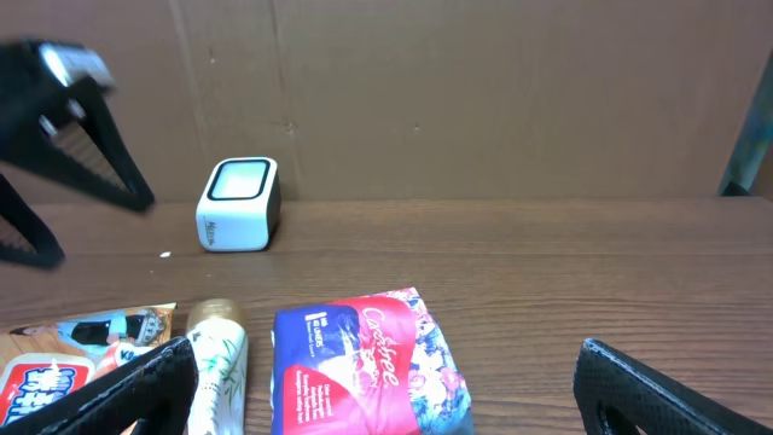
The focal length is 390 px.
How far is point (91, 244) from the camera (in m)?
0.54
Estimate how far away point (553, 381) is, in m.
0.31
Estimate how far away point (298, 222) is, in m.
0.58
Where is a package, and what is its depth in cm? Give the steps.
Location: (366, 378)
Edges: (274, 361), (452, 361)
Apparent span = 452 - 274 = 178 px
True span: about 11.9 cm
Depth = focal length * true span / apparent span = 390 * 11.9 / 178 = 26.1 cm
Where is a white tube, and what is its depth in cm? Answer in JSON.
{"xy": [215, 331], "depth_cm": 29.6}
